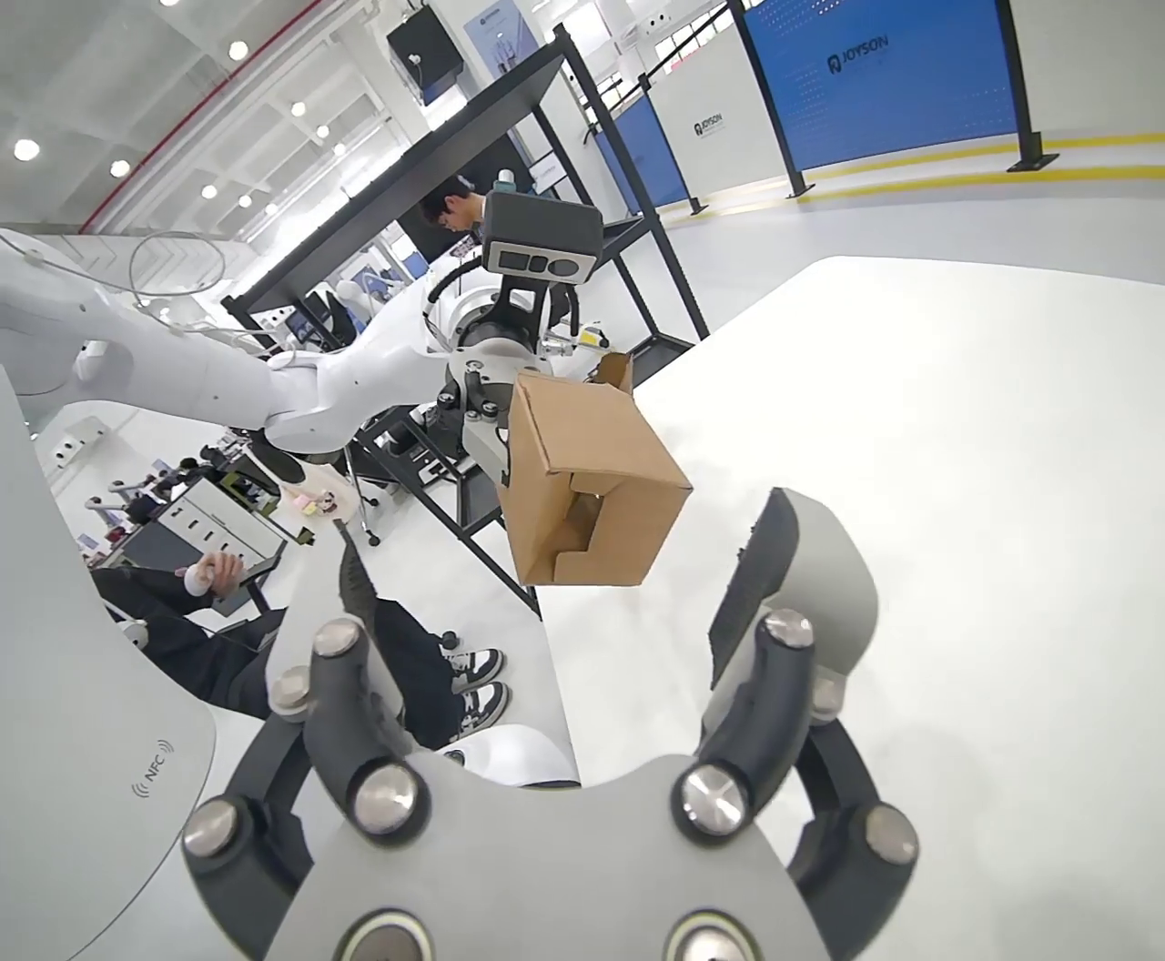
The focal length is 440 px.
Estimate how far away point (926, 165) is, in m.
1.88
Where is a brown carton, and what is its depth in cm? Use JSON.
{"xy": [596, 491], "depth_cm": 19.2}
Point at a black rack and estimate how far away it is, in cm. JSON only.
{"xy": [511, 98], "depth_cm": 81.8}
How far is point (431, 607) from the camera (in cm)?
155.7
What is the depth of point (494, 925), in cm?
4.6
